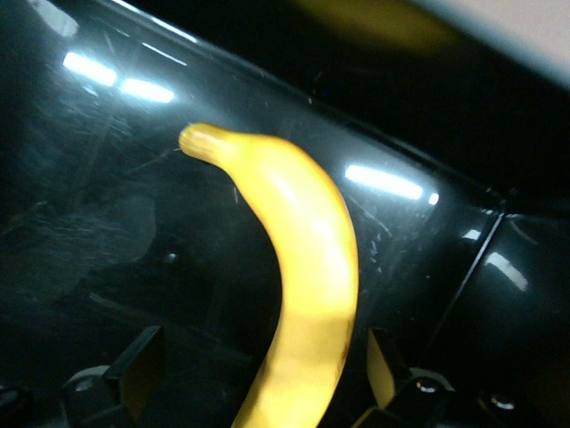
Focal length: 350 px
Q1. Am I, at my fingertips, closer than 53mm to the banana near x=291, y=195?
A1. no

